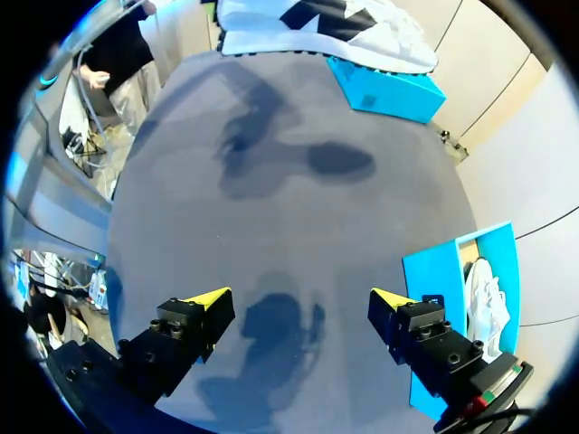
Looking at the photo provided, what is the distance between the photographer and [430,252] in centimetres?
25.4

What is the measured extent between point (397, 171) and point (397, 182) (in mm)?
33

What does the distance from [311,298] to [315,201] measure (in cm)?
17.3

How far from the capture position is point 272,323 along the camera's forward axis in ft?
0.898

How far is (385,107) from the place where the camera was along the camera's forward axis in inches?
17.29

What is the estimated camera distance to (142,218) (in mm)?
294

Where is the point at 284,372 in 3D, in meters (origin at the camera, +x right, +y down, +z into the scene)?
(-0.029, 0.253, 0.246)

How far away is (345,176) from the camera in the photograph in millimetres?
374

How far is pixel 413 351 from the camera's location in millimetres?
59

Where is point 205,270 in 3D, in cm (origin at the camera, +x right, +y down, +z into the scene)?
(-16.2, 8.2, 28.6)

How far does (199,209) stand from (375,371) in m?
0.453

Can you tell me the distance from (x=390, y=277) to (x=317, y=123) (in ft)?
1.239

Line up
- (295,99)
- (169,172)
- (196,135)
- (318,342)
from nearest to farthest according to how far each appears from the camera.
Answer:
(318,342), (169,172), (196,135), (295,99)

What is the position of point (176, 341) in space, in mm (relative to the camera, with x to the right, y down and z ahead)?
(-46, 44, 49)

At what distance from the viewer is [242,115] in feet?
1.320

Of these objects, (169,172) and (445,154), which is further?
(445,154)

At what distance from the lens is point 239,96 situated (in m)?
0.428

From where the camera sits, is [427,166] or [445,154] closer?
[427,166]

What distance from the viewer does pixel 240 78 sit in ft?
1.515

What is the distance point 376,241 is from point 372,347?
0.201 metres

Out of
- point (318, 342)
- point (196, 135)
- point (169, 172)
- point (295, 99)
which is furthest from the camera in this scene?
point (295, 99)

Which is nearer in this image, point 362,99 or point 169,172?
point 169,172

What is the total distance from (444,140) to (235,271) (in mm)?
2539
